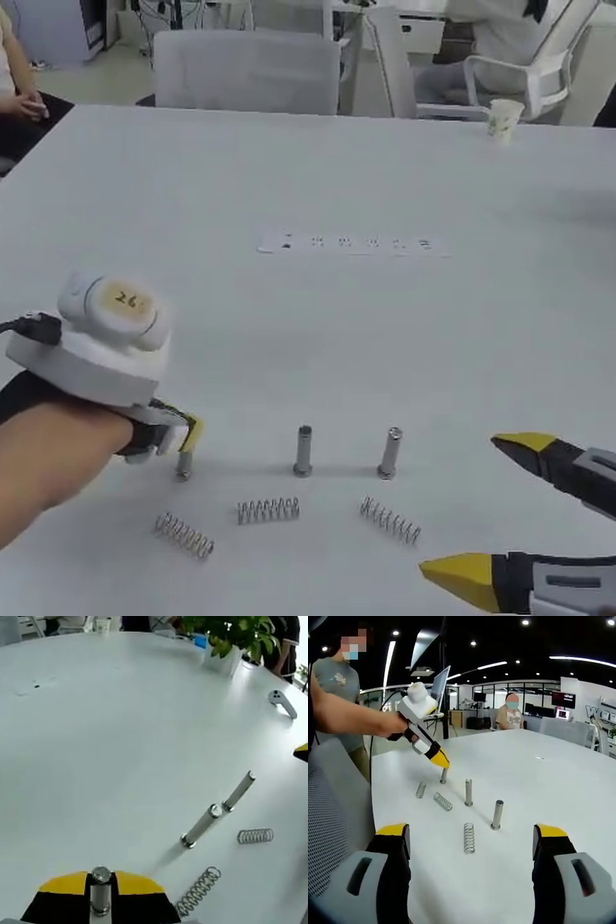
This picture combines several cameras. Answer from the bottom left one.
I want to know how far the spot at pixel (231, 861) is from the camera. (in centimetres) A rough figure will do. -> 19 cm
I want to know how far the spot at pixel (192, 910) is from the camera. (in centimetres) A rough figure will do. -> 15 cm
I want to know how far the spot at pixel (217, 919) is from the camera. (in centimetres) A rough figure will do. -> 15 cm
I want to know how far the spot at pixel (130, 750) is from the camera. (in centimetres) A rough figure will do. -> 27 cm
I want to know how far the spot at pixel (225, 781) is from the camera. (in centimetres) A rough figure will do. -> 27 cm
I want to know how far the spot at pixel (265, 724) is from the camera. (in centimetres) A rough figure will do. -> 47 cm
